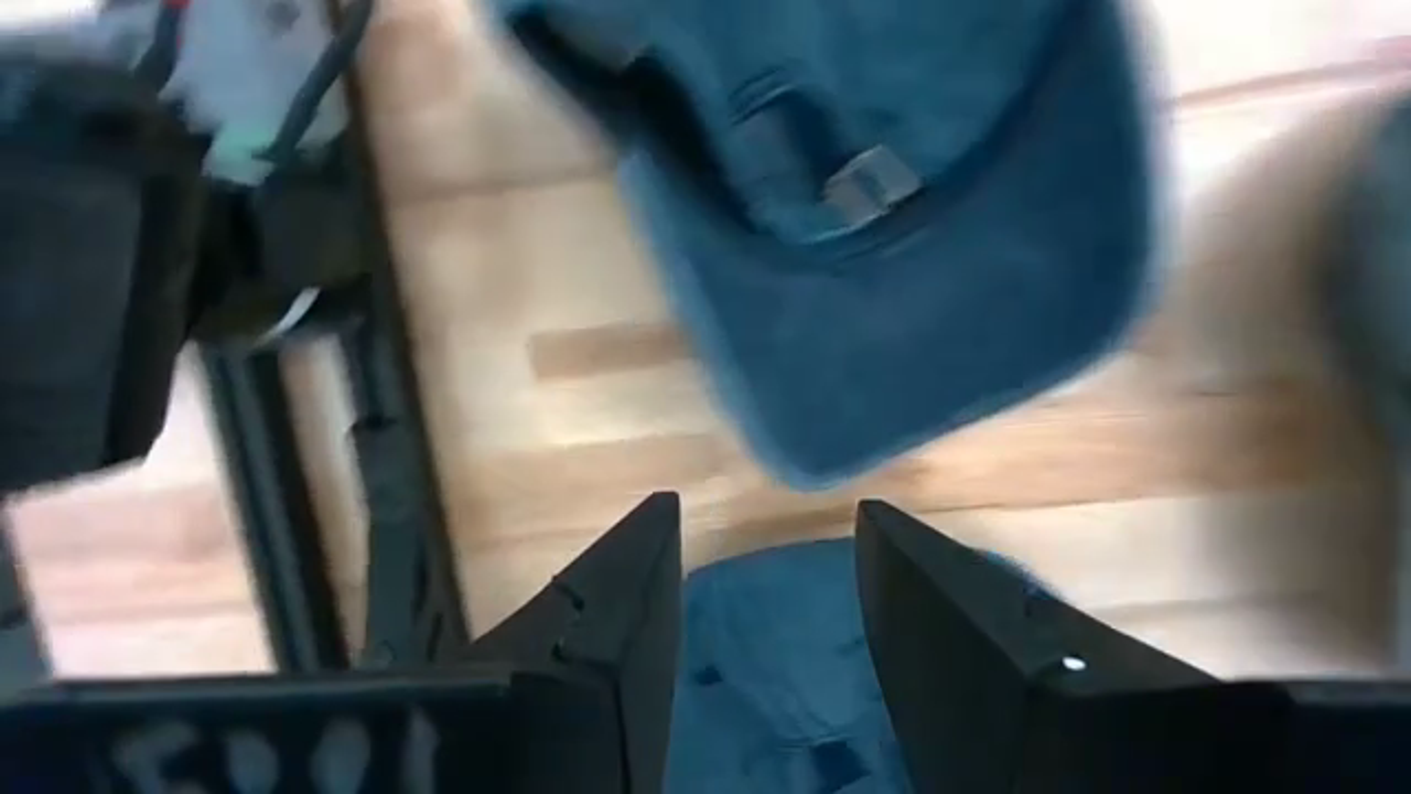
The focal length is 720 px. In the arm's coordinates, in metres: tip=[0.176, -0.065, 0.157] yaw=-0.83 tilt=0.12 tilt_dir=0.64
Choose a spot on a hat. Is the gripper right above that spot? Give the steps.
Hat: at (885, 166)
Spot straight below the gripper: (743, 387)
Gap right in the image ≈ 0.049 m
Gap up in the image ≈ 0.067 m
Image right, in the arm's axes = (cos(yaw), sin(yaw)) = (cos(-0.83), sin(-0.83)) = (0.675, -0.738)
Image up, in the arm's axes = (-sin(yaw), cos(yaw)) = (0.738, 0.675)
Move = gap right · image right + gap up · image up = 0.049 · (0.675, -0.738) + 0.067 · (0.738, 0.675) = (0.083, 0.009) m
Target = tip + move = (0.176, -0.065) + (0.083, 0.009) = (0.259, -0.056) m
Distance to move = √(0.083² + 0.009²) = 0.083 m
Lined up (within 0.02 m)? 0.083 ≥ 0.02, so no
